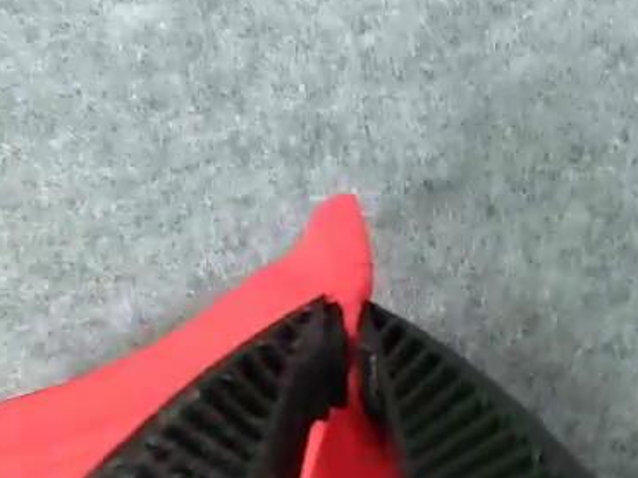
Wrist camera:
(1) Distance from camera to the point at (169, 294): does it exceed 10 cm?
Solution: Yes
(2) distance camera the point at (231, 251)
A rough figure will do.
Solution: Approximately 19 cm
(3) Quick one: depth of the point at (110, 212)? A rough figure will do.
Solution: Approximately 20 cm
